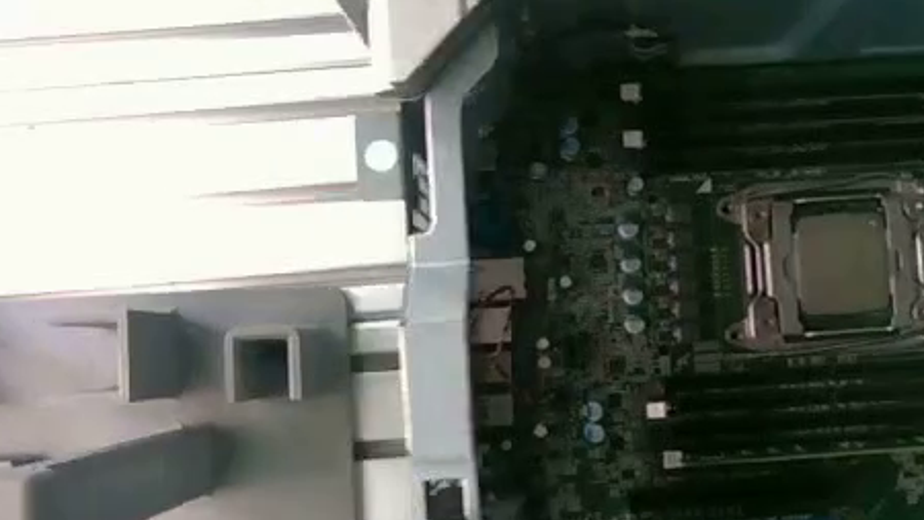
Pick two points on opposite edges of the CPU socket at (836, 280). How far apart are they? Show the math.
Actual span: about 7.4 cm
Edges: (832, 181), (840, 348)
Apparent span = sqrt((840 - 832)^2 + (348 - 181)^2) = 167 px
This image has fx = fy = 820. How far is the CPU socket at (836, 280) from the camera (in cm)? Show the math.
Depth = focal length * actual span / apparent span = 820 * 7.4 / 167 = 36.3 cm
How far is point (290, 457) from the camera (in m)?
0.36
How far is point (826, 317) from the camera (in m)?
0.36
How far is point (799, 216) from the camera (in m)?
0.36
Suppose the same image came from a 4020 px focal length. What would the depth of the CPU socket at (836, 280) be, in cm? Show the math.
Depth = focal length * actual span / apparent span = 4020 * 7.4 / 167 = 178.1 cm
